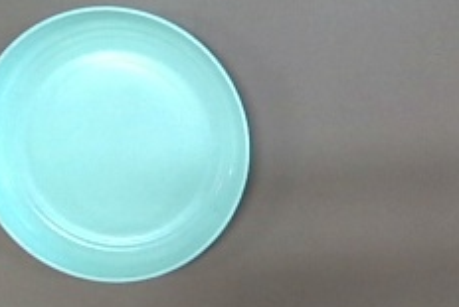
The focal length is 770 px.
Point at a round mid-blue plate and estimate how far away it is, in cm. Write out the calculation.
Position in the image: (111, 135)
Endpoints: (110, 8), (110, 280)
Apparent size = 280 − 8 = 272 px
Physical size ≈ 19.6 cm
Depth = focal length × physical size ÷ apparent size = 770 × 19.6 ÷ 272 = 55.5 cm
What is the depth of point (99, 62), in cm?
55.5
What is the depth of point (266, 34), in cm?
55.4
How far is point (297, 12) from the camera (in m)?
0.550
